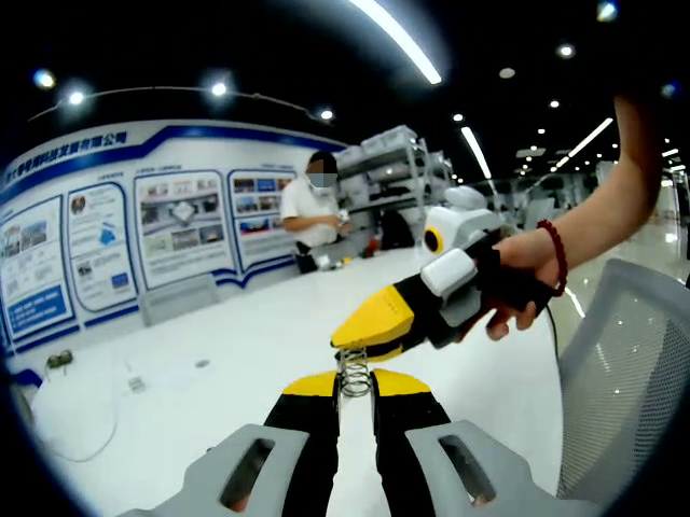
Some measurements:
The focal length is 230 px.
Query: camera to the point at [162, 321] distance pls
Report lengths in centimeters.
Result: 74.9 cm
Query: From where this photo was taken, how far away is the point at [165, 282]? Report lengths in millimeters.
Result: 1543 mm
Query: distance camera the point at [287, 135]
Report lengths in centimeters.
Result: 263.5 cm
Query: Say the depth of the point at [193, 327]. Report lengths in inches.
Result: 25.2 in
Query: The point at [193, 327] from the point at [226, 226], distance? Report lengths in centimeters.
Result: 168.3 cm
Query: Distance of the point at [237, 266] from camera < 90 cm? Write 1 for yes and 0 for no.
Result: 0
